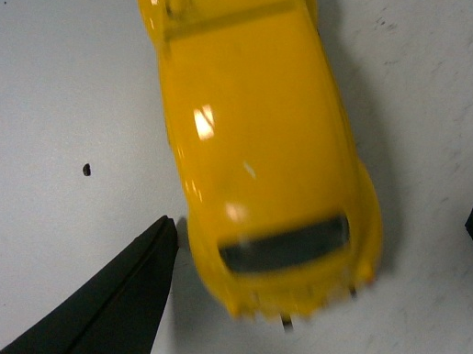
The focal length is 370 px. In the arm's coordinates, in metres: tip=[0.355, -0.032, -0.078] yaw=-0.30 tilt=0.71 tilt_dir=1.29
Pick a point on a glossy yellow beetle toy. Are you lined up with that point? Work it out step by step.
Glossy yellow beetle toy: pixel (284, 220)
Where the gripper would land if lowered straight down: (306, 220)
Offset right in the picture ≈ -0.005 m
Offset up in the picture ≈ 0.000 m
Picture right, in the arm's axes = (cos(yaw), sin(yaw)) = (cos(-0.30), sin(-0.30)) = (0.955, -0.296)
Picture up, in the arm's axes = (-sin(yaw), cos(yaw)) = (0.296, 0.955)
Move = offset right · picture right + offset up · picture up = -0.005 · (0.955, -0.296) + 0.000 · (0.296, 0.955) = (-0.005, 0.001) m
Goal = tip + move = (0.355, -0.032) + (-0.005, 0.001) = (0.350, -0.031) m
Length of the move = √((-0.005)² + 0.001²) = 0.005 m
Lined up (within 0.02 m)? 0.005 < 0.02, so yes
